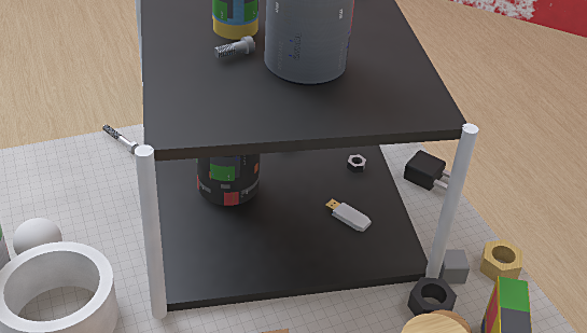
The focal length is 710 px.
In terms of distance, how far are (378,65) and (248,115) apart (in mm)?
144

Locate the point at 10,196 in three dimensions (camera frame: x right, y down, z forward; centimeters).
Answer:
(-29.3, 3.1, 76.6)

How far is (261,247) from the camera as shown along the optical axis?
28.08 inches

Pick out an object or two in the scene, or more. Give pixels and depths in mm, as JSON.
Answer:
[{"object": "charger", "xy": [425, 170], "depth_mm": 796}, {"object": "ball", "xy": [36, 234], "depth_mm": 673}]

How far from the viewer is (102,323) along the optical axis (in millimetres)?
621

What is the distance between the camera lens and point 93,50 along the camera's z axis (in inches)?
106.03

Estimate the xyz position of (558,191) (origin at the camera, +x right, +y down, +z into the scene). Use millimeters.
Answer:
(850, 81, 2229)

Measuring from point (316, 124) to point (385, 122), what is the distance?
5.8 cm

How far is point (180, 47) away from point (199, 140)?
0.443 feet

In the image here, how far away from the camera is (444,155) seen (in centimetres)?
233.5

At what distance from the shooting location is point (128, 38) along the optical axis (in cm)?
277.1

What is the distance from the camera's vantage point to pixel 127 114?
2.408 meters

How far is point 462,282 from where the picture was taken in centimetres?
70.1

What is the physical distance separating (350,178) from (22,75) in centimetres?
204.0

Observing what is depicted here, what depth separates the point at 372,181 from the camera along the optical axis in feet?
2.610
